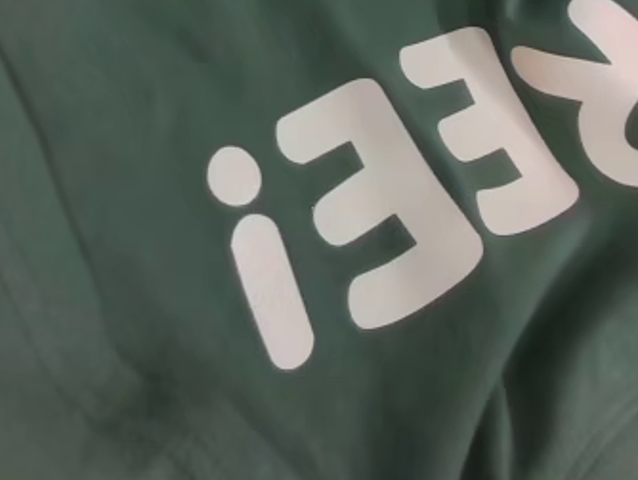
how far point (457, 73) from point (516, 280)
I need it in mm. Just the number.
53
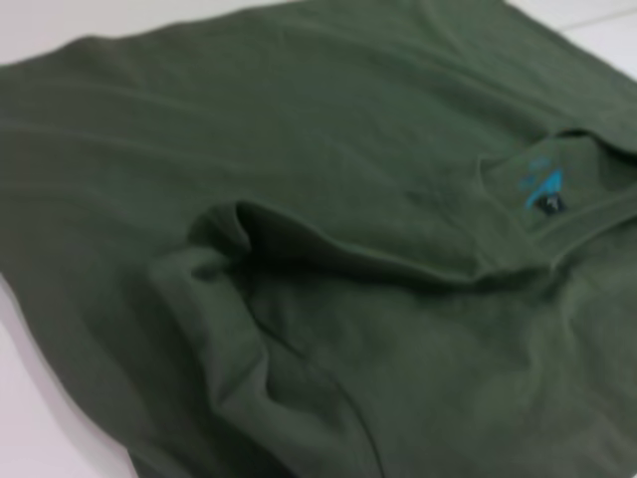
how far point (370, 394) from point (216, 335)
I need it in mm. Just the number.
72
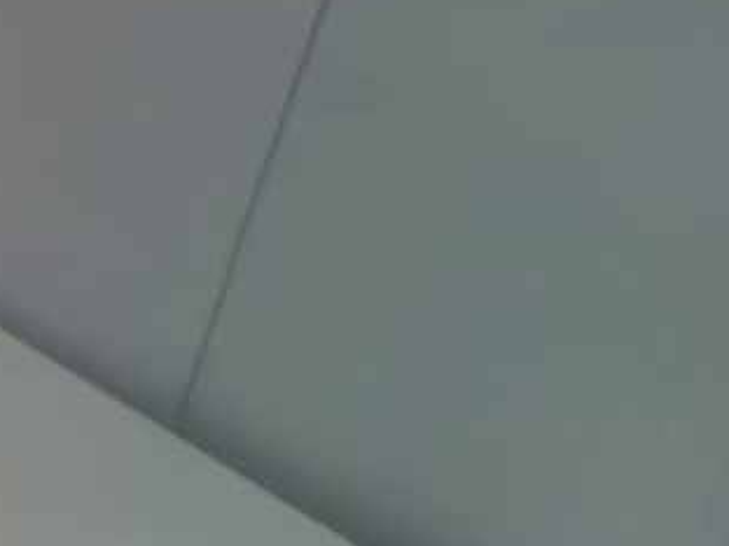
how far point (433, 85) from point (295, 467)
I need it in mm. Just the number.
274
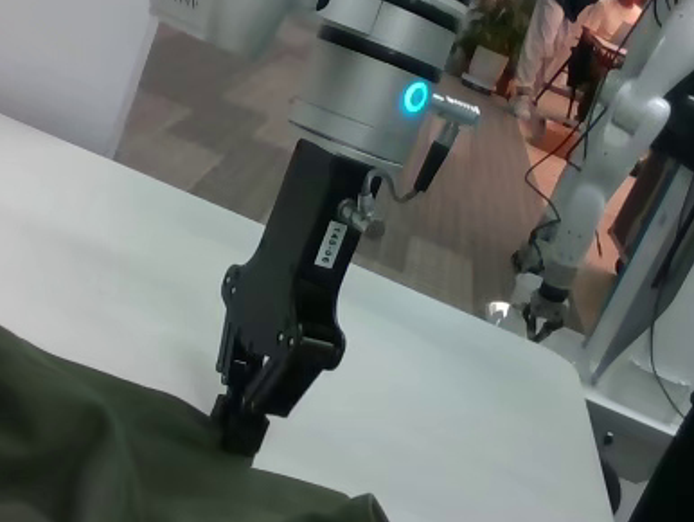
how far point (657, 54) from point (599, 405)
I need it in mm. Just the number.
681
